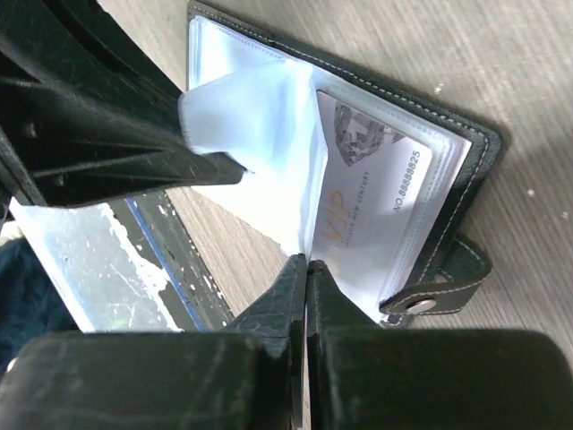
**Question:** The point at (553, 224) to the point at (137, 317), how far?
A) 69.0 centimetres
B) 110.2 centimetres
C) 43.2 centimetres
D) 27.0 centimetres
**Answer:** C)

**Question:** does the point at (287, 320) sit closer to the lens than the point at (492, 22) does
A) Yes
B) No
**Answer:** A)

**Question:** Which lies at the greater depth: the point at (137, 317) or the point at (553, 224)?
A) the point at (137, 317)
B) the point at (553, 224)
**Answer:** A)

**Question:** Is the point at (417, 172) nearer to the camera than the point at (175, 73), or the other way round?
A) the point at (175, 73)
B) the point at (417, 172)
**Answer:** B)

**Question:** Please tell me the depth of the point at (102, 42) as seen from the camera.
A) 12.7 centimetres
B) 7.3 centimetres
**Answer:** A)

